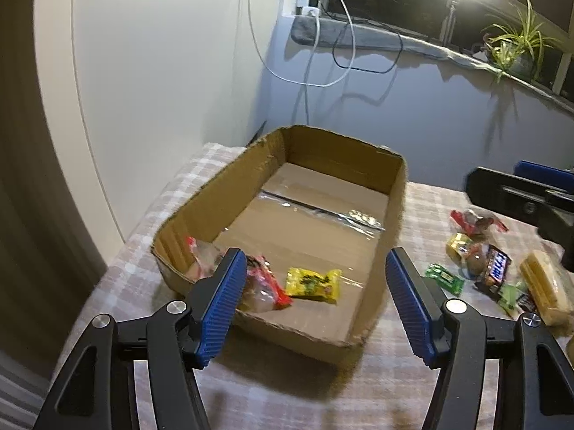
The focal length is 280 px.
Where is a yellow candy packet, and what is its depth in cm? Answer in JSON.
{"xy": [314, 283], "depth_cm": 22.4}
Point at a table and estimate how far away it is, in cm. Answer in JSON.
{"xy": [277, 398], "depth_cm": 14.8}
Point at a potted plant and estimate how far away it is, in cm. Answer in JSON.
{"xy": [514, 45], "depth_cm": 59.0}
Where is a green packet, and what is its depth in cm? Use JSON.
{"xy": [445, 278], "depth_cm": 26.0}
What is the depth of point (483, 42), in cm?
117.7
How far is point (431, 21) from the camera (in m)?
1.220
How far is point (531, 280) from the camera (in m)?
0.243
